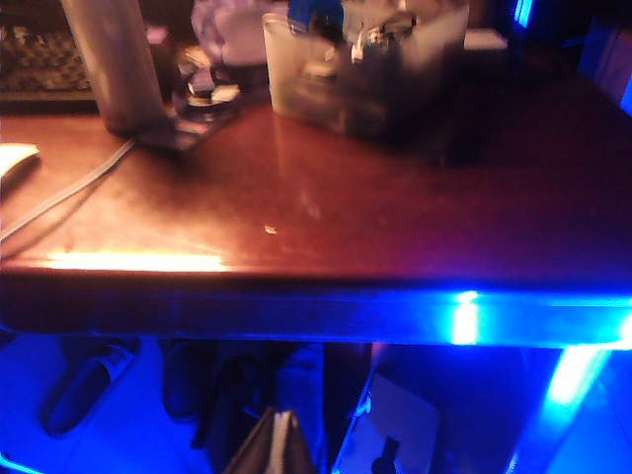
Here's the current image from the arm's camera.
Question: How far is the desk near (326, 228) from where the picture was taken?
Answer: Depth: 33 cm.

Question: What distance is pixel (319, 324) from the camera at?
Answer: The depth is 30 cm.

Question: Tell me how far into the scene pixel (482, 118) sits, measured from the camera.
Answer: Maybe 47 cm.

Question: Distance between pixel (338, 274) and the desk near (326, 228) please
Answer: About 5 cm apart.

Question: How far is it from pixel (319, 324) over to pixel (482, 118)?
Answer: I get 30 cm.

